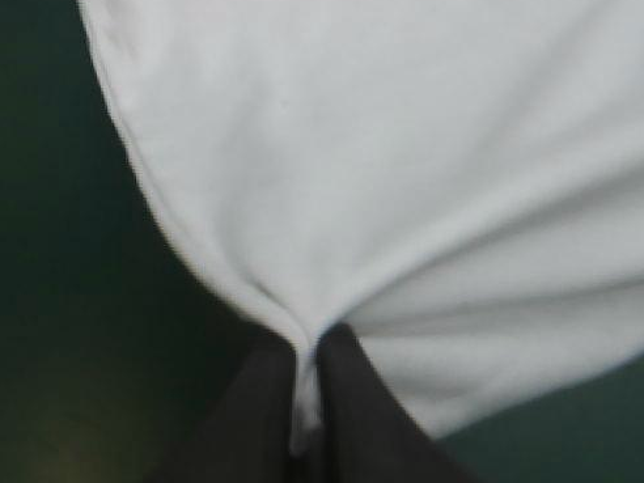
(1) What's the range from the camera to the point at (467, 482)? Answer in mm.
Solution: The depth is 72 mm.
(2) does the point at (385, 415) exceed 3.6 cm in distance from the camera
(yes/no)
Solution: yes
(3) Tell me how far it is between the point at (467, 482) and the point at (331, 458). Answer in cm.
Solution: It comes to 2.2 cm.
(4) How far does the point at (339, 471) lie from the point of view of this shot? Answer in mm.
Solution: I'd say 75 mm.
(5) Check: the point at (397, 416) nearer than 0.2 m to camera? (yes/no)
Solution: yes
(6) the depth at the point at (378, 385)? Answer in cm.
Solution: I'd say 9.5 cm.
